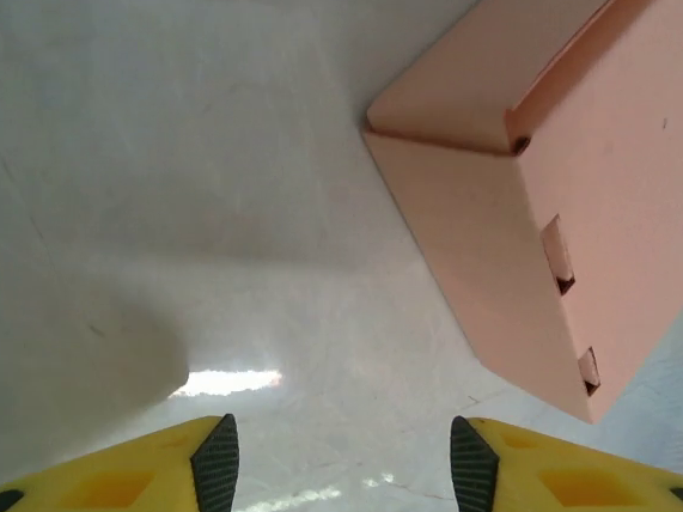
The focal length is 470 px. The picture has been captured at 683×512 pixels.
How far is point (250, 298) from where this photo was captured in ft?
0.34

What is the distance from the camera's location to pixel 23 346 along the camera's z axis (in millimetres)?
79

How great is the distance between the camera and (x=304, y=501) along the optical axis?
13.4 cm

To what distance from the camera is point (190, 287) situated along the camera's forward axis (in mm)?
94

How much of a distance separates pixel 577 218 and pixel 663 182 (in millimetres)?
34

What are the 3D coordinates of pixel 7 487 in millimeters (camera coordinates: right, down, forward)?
(-45, 31, 63)

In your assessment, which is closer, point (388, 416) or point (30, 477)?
point (30, 477)

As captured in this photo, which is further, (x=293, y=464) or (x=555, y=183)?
(x=293, y=464)

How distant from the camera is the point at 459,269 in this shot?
4.65 inches

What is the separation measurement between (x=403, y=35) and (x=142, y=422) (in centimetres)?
10.0

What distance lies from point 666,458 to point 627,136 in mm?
403

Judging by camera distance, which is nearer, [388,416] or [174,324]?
[174,324]

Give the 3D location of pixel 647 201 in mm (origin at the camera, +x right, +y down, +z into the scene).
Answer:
(69, -12, 105)

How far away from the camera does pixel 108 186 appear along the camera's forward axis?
7.9cm

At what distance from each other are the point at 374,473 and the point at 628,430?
0.738 feet

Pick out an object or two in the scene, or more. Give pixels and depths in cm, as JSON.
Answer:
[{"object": "box", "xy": [563, 213], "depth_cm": 8.6}]

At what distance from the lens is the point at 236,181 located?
0.09 m

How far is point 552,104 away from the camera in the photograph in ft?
0.24
